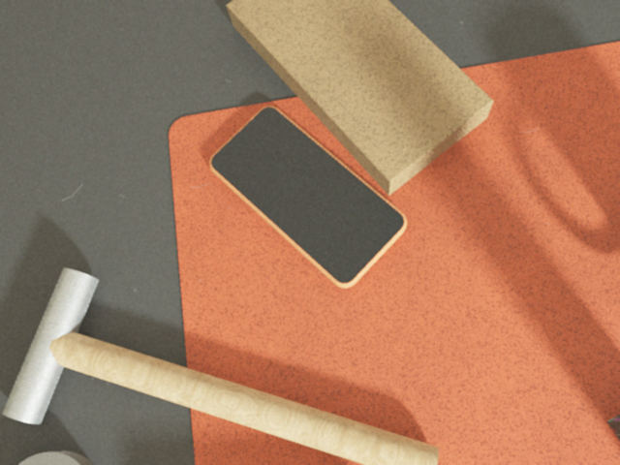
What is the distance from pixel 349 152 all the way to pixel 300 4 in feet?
0.43

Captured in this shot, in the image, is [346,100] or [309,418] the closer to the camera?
[309,418]

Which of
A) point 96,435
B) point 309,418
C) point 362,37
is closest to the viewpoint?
point 309,418

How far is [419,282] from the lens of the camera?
0.46 m

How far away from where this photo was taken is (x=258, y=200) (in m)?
0.48

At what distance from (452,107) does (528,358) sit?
0.632 feet

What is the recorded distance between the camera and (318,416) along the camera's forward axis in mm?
416

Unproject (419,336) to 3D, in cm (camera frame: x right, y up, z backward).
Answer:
(8.0, -7.6, -44.8)

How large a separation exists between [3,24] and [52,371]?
329 mm

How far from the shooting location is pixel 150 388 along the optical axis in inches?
16.98

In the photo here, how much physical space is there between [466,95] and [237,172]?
7.34 inches

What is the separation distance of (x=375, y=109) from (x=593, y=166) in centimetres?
17.3

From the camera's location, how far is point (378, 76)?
481 millimetres

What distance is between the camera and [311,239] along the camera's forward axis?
1.537 ft

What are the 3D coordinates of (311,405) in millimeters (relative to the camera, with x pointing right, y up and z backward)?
(1, -123, -440)

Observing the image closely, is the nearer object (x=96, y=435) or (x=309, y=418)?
(x=309, y=418)

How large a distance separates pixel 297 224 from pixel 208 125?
0.391ft

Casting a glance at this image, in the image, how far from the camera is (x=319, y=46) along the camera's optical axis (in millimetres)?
494

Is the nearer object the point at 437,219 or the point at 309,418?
the point at 309,418

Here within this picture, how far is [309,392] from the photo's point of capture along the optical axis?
443 mm

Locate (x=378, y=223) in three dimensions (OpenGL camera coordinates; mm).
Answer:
(52, 7, -468)

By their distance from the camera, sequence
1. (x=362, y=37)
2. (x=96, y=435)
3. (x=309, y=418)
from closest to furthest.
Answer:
(x=309, y=418) < (x=96, y=435) < (x=362, y=37)

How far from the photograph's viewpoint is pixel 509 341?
0.44 meters
